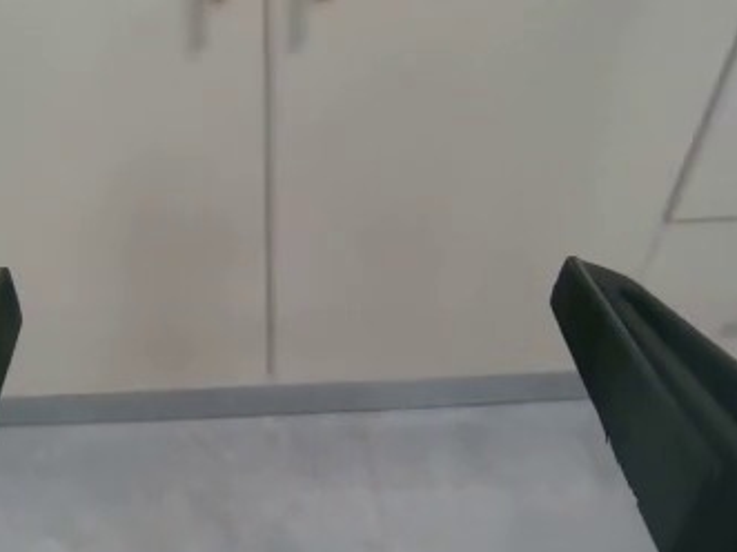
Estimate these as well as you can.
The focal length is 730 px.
How much is the distance from the surface at (511, 230) to the surface at (90, 110)?
About 42 cm.
How far from the camera would you say the surface at (252, 390) is?
About 89 cm.
What's the camera's distance to the surface at (524, 341)?
About 86 cm.
Could you figure out which of the surface at (666, 139) and the surface at (3, 196) is farther away?
The surface at (666, 139).
I want the depth gap: how far behind the surface at (684, 21) is the surface at (511, 230)?
About 10 cm.
What's the range from the camera to the surface at (90, 110)?
About 59 cm.
